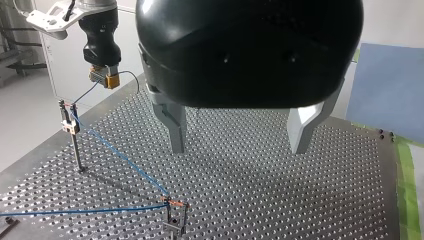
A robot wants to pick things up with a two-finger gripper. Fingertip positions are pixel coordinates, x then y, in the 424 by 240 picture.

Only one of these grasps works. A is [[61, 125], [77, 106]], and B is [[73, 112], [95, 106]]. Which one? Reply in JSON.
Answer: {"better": "A", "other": "misses"}

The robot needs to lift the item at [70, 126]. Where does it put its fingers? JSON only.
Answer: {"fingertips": [[60, 123], [78, 107]]}

